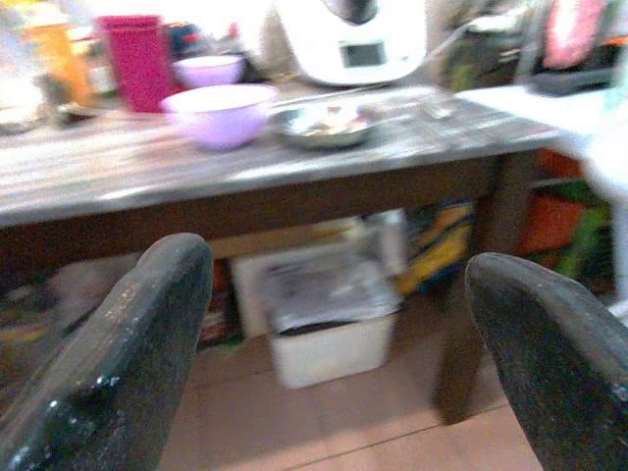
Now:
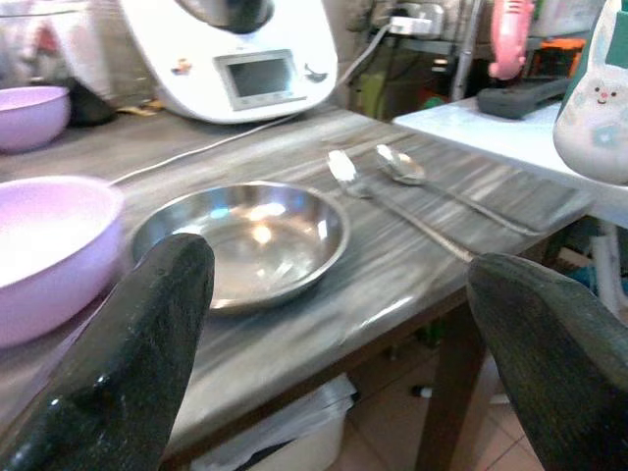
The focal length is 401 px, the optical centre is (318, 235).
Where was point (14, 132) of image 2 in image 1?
[208, 81]
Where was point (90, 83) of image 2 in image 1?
[251, 58]
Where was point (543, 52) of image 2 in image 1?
[607, 48]
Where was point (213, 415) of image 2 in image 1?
[296, 176]
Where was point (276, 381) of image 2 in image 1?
[326, 172]
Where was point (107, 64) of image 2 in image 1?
[263, 46]
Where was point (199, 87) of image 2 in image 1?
[319, 60]
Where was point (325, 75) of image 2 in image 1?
[410, 58]
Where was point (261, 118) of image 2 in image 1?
[360, 83]
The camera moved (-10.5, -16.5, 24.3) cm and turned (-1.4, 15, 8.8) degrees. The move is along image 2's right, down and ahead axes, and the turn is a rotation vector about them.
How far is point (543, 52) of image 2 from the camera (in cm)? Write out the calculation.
Same point in image 1: (607, 48)
Lens distortion: small
Corrected for the turn = (607, 48) rotated by (1.4, -15, -8.8) degrees = (445, 30)
Disparity in x = 445 - 543 = -98 px
Pixels from centre = 445 - 318 = 127 px
Depth = (focal length * move right - pixels from centre * move ahead) / disparity = (401 * (-10.5) - 127 * 24.3) / (-98) = (-4210.5 - 3086.1) / (-98) = -7296.6 / (-98) = 74.5 cm
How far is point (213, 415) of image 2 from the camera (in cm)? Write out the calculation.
Same point in image 1: (296, 176)
Lens distortion: small
Corrected for the turn = (296, 176) rotated by (1.4, -15, -8.8) degrees = (176, 175)
Disparity in y = 175 - 415 = -240 px
Pixels from centre = 175 - 235 = -60 px
Depth = (focal length * move down - pixels from centre * move ahead) / disparity = (401 * (-16.5) - (-60) * 24.3) / (-240) = (-6616.5 - (-1458)) / (-240) = -5158.5 / (-240) = 21.5 cm
